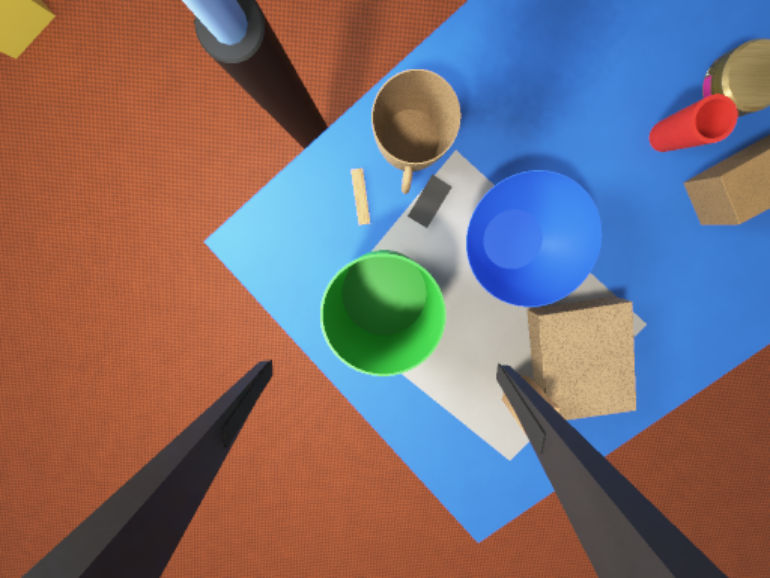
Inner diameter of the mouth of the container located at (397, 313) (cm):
13
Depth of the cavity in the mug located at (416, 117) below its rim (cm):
9
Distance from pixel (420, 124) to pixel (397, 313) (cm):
27
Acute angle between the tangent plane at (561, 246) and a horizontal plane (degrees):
55
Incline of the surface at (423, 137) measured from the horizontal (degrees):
0
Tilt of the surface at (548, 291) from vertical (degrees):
25
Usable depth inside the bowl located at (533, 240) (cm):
7
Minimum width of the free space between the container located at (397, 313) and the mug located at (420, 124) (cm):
7
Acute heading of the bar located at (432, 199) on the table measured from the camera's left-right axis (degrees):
59
